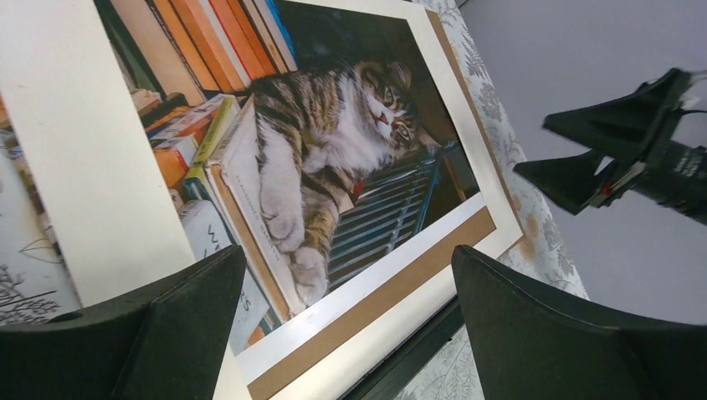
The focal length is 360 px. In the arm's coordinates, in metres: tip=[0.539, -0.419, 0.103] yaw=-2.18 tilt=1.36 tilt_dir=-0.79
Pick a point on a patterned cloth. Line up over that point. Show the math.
Patterned cloth: pixel (445, 381)
Going straight down, the gripper lands at: (261, 280)
Error right in the picture: about 0.162 m
Error up in the picture: about -0.056 m
Picture right, in the arm's axes = (cos(yaw), sin(yaw)) = (cos(-2.18), sin(-2.18)) = (-0.572, -0.820)
Picture up, in the arm's axes = (-sin(yaw), cos(yaw)) = (0.820, -0.572)
Move = error right * picture right + error up * picture up = 0.162 * (-0.572, -0.820) + (-0.056) * (0.820, -0.572) = (-0.139, -0.101) m
Target = tip + move = (0.539, -0.419) + (-0.139, -0.101) = (0.400, -0.520) m
Length of the move = sqrt((-0.139)^2 + (-0.101)^2) = 0.172 m
Lined up before moving (within 0.02 m)? 0.172 >= 0.02, so no
